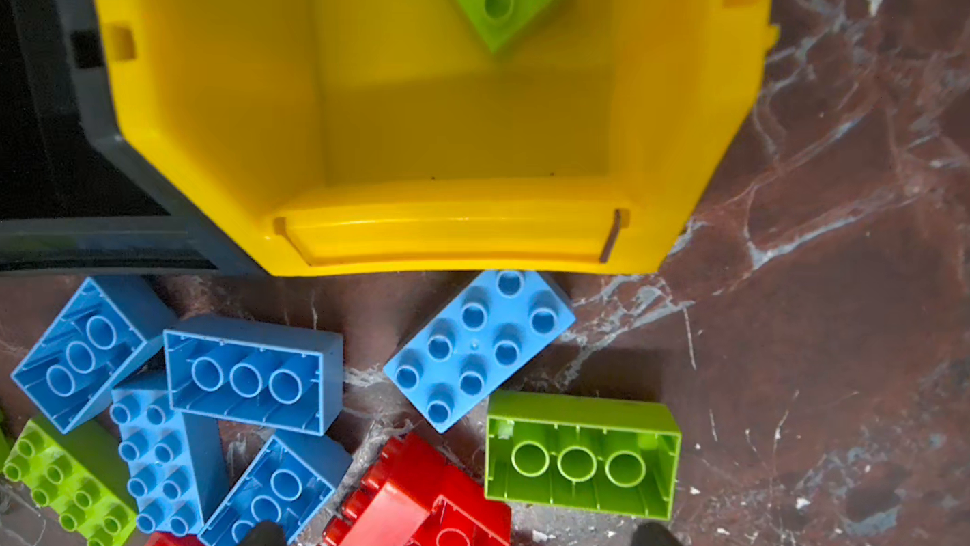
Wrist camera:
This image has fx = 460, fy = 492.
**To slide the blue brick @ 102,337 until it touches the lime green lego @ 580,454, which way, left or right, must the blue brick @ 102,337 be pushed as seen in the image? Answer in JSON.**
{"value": "right"}

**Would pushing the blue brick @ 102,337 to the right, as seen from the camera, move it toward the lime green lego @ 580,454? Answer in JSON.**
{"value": "yes"}

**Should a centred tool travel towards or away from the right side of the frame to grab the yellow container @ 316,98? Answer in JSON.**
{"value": "away from"}

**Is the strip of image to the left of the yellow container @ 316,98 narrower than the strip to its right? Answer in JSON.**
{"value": "yes"}

